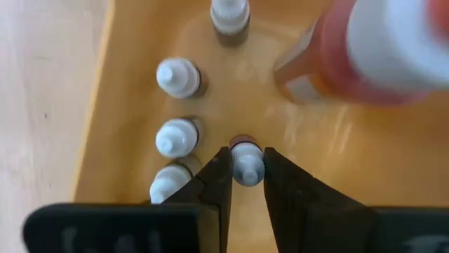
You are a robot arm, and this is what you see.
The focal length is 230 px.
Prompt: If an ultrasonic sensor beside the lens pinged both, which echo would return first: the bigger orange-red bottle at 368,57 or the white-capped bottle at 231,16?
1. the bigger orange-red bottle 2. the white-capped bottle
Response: 1. the bigger orange-red bottle

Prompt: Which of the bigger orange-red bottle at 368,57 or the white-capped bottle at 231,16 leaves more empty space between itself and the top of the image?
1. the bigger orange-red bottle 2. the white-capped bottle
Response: 1. the bigger orange-red bottle

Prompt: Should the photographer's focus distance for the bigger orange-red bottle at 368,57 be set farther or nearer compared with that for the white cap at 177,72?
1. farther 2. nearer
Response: 2. nearer

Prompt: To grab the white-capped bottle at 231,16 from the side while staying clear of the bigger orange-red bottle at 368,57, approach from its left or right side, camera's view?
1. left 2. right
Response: 1. left

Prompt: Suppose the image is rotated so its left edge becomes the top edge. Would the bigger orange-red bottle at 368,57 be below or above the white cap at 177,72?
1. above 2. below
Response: 2. below

